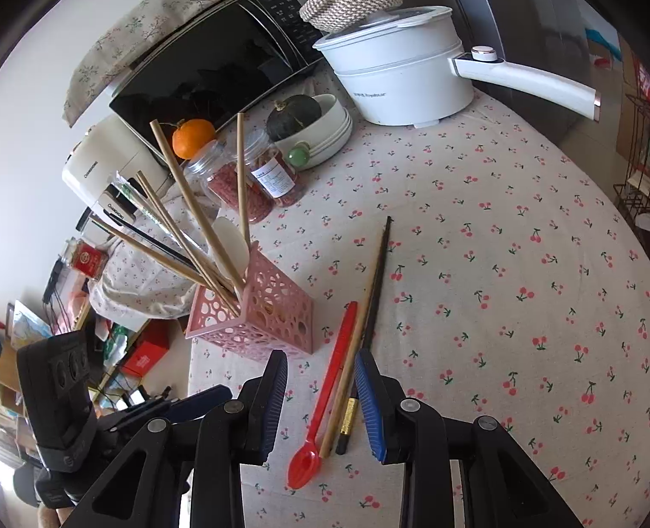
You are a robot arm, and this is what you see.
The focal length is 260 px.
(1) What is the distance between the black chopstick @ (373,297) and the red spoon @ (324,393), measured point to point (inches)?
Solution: 4.0 inches
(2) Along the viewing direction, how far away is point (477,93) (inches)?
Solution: 13.5 inches
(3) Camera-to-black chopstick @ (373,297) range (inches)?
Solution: 9.7 inches
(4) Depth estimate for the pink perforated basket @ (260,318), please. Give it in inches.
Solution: 7.8 inches
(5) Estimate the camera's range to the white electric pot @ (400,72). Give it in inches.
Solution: 10.8 inches
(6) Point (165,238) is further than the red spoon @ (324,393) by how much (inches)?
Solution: 13.4 inches
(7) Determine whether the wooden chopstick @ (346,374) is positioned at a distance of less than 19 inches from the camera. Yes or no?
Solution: yes
